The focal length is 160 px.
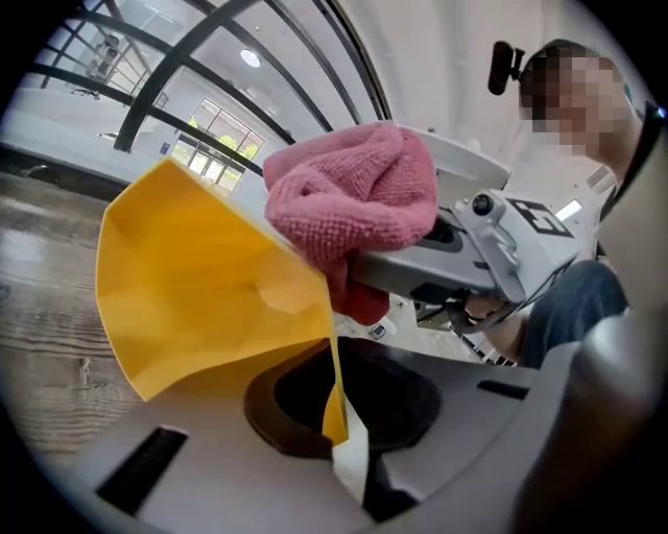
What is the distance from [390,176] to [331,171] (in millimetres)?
26

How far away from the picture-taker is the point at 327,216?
6.0 centimetres

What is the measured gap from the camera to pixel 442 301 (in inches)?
4.10

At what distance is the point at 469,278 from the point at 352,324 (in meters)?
0.494

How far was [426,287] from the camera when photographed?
0.099 meters

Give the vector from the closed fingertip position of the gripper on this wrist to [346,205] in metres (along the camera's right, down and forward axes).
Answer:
(-0.003, -0.076, -0.050)

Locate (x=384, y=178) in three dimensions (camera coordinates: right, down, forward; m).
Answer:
(0.022, -0.037, 0.062)

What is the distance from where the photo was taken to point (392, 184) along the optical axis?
0.061 meters

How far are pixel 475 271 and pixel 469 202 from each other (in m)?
0.072

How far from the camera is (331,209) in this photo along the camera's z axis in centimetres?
6.0

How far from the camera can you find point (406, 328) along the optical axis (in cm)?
93.7

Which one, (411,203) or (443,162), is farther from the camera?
(443,162)

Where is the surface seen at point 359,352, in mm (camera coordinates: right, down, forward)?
(11, 41, 66)

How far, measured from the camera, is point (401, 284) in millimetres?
102

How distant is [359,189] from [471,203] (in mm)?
133

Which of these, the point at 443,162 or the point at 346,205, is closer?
the point at 346,205

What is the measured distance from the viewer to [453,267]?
0.310ft

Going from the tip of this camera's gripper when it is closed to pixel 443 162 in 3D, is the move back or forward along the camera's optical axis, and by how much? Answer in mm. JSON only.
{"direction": "forward", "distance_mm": 401}

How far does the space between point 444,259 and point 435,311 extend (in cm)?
7.3

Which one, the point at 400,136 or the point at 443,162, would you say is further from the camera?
the point at 443,162

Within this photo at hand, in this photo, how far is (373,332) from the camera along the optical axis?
1.814 feet

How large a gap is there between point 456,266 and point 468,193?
75.7 cm

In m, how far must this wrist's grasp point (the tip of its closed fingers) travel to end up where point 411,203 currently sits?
0.096

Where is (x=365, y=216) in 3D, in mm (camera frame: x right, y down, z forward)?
(12, -18, 60)
